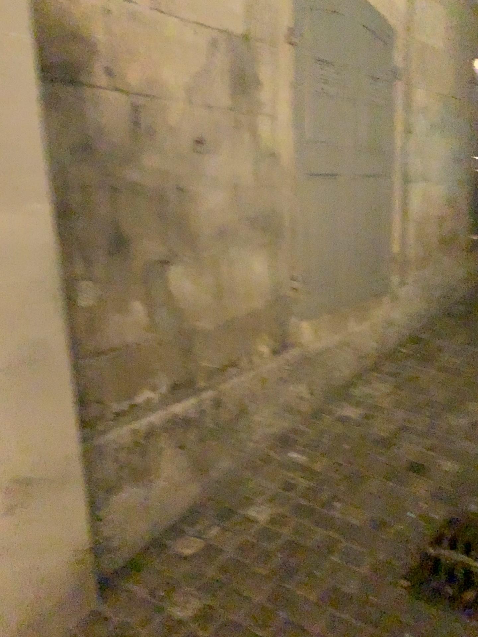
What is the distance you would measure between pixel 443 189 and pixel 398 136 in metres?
0.99

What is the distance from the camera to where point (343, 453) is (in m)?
2.58

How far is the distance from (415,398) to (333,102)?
1.77 metres

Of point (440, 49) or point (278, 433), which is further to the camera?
point (440, 49)

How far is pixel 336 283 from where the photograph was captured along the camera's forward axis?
10.8 feet

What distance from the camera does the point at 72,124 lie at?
5.74ft

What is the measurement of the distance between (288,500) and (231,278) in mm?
1021

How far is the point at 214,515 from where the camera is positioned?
221cm

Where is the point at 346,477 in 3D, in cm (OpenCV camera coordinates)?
(49, 75, 240)

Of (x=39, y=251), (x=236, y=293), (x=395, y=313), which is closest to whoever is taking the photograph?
(x=39, y=251)

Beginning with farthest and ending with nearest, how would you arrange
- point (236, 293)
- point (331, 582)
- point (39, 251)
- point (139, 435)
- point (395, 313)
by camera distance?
point (395, 313) → point (236, 293) → point (139, 435) → point (331, 582) → point (39, 251)

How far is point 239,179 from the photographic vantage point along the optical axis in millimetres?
2457

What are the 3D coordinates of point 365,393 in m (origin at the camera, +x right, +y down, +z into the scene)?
(0.76, 0.48, 3.12)

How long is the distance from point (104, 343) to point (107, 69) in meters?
0.96

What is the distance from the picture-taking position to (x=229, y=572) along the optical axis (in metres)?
1.91

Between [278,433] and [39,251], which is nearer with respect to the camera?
[39,251]

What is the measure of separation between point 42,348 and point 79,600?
3.02ft

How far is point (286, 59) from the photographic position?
2621 mm

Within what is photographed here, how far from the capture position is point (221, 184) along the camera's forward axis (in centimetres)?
237

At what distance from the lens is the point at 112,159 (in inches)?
74.5

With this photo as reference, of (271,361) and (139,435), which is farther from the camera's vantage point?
(271,361)

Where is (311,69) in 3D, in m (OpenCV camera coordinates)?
(0.39, -1.29, 2.81)

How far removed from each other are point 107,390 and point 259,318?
3.16ft
